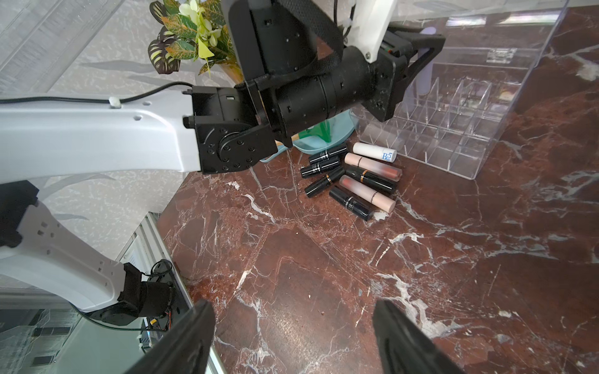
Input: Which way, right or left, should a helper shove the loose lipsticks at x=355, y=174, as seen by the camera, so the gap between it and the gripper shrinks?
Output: left
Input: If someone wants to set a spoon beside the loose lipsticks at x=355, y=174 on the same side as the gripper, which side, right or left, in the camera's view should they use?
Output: left
